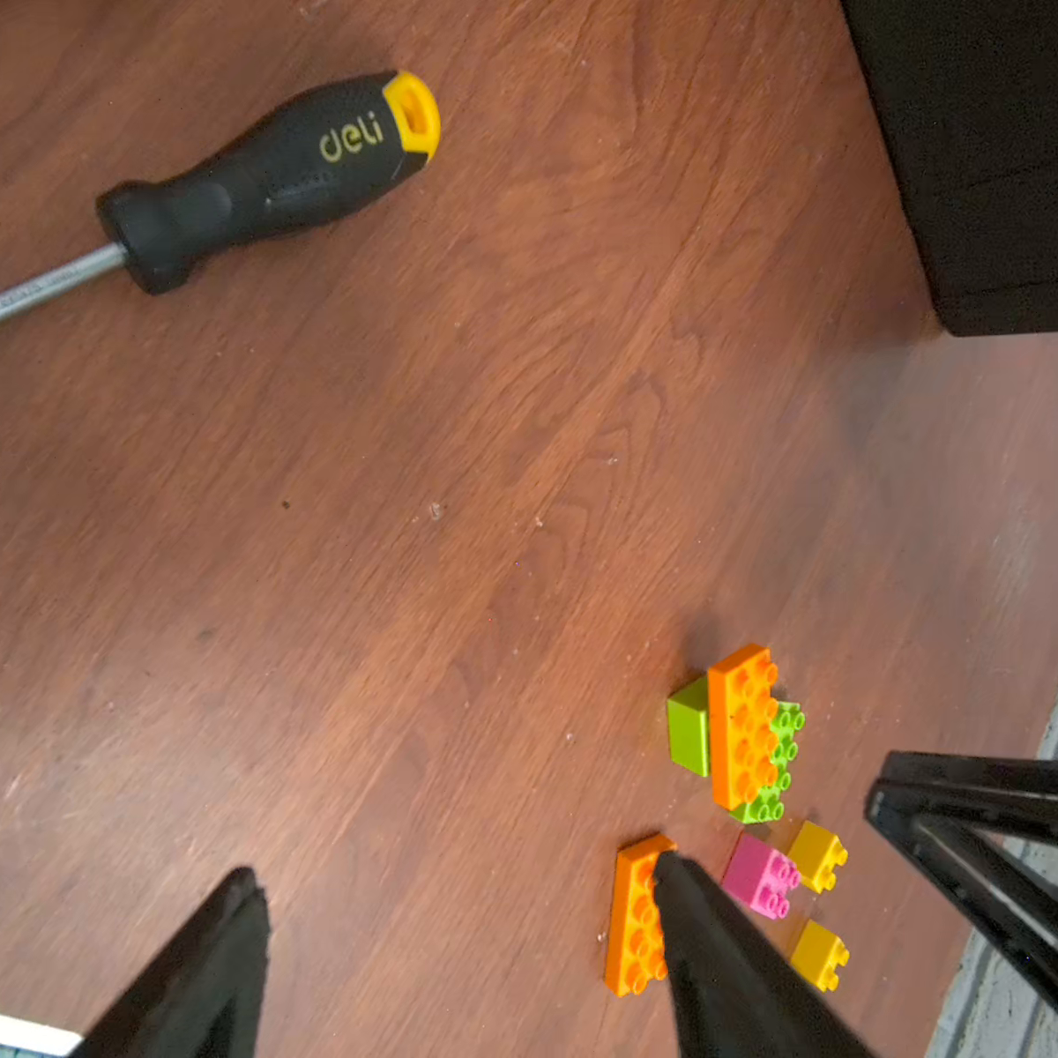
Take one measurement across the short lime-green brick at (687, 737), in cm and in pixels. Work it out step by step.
Real size ≈ 3.8 cm
Opposite edges: (686, 685), (689, 770)
Size in pixels = √((689 - 686)² + (770 - 685)²) = 85 px
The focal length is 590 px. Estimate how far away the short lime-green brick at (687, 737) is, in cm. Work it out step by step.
Depth = focal length × real size / size in pixels = 590 × 3.8 / 85 = 26.4 cm
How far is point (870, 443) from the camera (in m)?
0.358
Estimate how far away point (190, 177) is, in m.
0.134
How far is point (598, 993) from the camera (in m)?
0.280
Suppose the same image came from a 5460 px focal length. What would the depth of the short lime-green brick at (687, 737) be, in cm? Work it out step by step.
Depth = focal length × real size / size in pixels = 5460 × 3.8 / 85 = 244.1 cm
